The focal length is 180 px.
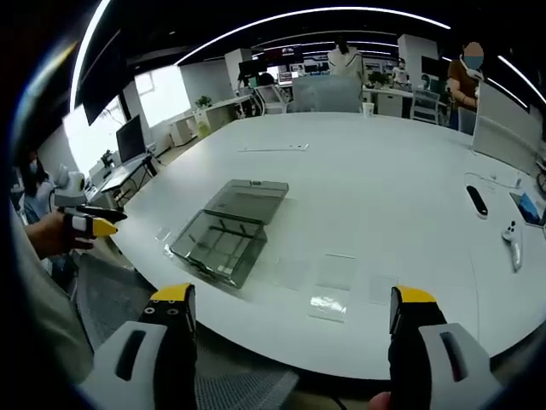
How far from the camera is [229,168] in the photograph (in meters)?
0.593

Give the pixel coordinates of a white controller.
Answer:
(514, 241)

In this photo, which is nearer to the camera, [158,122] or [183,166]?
[183,166]

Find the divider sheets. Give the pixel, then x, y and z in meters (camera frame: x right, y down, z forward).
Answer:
(331,287), at (0.065, 0.118, 0.243)

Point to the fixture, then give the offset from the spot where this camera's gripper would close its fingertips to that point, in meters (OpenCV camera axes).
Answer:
(220, 247), offset (-0.144, 0.023, 0.206)

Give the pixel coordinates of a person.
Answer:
[465,80]

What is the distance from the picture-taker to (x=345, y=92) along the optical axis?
1.033m

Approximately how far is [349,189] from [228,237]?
291 mm

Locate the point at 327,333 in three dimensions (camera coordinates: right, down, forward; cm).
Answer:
(5.2, 16.6, 19.2)

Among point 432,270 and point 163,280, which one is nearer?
point 432,270

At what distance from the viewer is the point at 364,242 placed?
0.953ft

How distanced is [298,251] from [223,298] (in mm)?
151

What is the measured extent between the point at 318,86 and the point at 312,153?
2.769 feet

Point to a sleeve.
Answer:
[39,324]

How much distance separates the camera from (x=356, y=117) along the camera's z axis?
2.885ft

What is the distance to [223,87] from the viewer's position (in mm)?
4842

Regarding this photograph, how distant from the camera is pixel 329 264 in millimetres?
273

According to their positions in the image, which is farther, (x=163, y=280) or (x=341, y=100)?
(x=341, y=100)

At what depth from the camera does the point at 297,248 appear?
0.307 meters

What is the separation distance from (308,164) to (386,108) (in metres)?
2.656

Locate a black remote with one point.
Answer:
[476,201]

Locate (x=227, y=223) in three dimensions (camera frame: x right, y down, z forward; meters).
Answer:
(-0.122, 0.031, 0.349)

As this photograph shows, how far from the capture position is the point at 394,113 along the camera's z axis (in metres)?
2.176
